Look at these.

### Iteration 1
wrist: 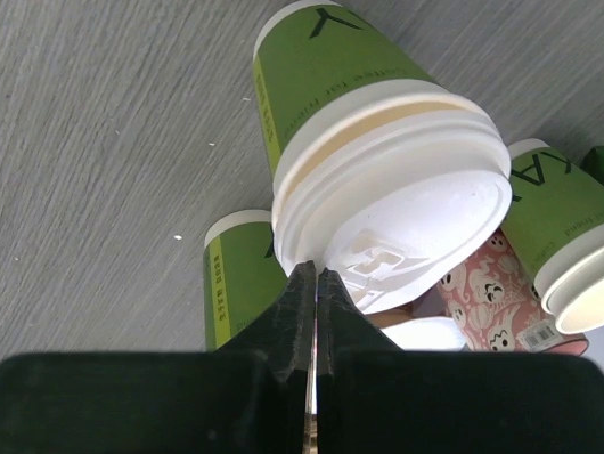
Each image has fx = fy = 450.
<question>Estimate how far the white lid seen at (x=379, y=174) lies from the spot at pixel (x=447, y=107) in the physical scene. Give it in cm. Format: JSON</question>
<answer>{"value_cm": 3.1}</answer>
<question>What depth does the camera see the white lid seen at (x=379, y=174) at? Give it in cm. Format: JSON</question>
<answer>{"value_cm": 13.0}</answer>
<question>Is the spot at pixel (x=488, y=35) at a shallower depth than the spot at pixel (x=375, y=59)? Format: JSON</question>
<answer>{"value": false}</answer>
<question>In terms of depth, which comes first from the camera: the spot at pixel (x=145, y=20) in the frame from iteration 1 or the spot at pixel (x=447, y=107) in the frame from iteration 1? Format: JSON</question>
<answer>{"value": "spot at pixel (x=447, y=107) in the frame from iteration 1"}</answer>

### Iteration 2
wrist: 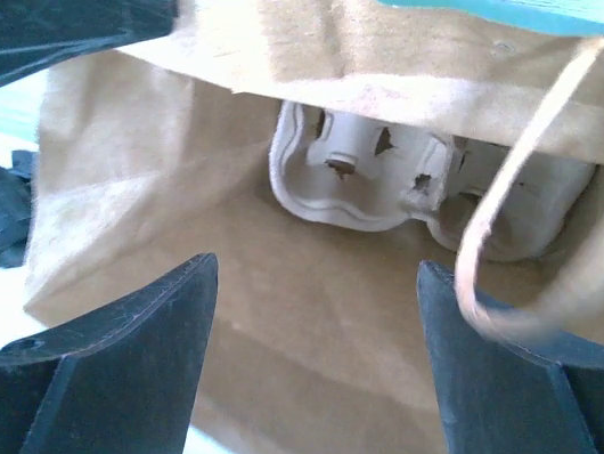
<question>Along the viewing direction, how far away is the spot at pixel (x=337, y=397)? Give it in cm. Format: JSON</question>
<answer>{"value_cm": 17.2}</answer>
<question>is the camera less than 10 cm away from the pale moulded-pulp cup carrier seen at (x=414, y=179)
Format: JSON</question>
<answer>{"value": false}</answer>
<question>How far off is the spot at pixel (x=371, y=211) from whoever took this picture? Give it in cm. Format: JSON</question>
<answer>{"value_cm": 30.6}</answer>
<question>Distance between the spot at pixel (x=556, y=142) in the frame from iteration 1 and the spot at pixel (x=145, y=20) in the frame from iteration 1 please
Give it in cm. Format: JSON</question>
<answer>{"value_cm": 31.0}</answer>

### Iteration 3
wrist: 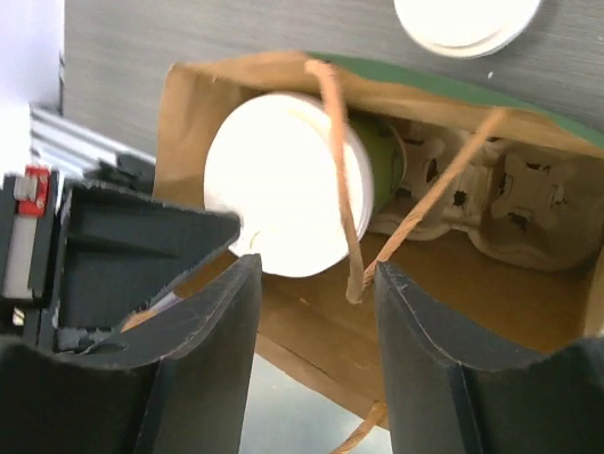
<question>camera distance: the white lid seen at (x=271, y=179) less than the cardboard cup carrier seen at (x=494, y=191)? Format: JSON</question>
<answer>{"value": true}</answer>
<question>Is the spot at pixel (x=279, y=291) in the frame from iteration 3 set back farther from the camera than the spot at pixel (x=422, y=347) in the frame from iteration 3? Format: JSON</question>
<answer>{"value": true}</answer>

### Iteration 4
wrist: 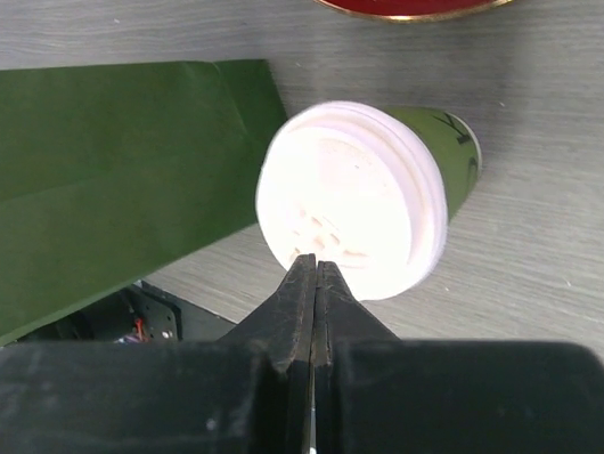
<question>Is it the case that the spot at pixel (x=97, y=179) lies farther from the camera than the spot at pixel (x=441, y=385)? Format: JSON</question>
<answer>{"value": true}</answer>
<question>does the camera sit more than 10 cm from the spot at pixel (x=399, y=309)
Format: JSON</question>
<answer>{"value": true}</answer>
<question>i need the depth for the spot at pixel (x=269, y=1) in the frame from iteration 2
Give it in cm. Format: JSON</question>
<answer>{"value_cm": 11.9}</answer>
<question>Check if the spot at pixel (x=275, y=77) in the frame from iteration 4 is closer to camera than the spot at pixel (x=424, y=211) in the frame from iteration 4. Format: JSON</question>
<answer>{"value": false}</answer>

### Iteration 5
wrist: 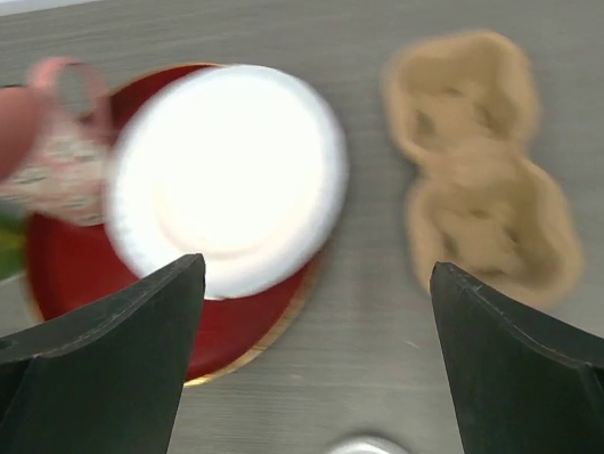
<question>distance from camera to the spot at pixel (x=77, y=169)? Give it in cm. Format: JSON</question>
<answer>{"value_cm": 37.1}</answer>
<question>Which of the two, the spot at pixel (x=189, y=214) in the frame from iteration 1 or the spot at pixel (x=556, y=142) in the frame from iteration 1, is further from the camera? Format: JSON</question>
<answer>{"value": "spot at pixel (x=556, y=142) in the frame from iteration 1"}</answer>
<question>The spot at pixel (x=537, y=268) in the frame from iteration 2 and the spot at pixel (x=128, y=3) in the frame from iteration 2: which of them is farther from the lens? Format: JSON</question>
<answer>{"value": "spot at pixel (x=537, y=268) in the frame from iteration 2"}</answer>
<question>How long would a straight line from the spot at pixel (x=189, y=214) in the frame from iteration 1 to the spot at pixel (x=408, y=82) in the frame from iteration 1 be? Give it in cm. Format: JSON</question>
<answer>{"value_cm": 19.3}</answer>
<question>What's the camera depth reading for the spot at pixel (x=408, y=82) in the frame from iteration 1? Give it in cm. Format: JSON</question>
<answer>{"value_cm": 14.1}</answer>
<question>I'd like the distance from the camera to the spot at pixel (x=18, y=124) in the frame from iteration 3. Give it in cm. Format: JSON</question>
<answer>{"value_cm": 70.8}</answer>
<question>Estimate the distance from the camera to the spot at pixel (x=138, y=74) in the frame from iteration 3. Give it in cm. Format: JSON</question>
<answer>{"value_cm": 58.6}</answer>
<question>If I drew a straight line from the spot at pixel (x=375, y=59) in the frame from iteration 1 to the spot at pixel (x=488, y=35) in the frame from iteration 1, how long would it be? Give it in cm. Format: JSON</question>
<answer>{"value_cm": 13.4}</answer>
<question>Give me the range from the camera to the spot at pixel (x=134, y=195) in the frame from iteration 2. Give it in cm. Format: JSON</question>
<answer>{"value_cm": 21.1}</answer>
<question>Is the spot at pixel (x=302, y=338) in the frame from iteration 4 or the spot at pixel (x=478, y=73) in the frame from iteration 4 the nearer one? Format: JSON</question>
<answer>{"value": "spot at pixel (x=302, y=338) in the frame from iteration 4"}</answer>
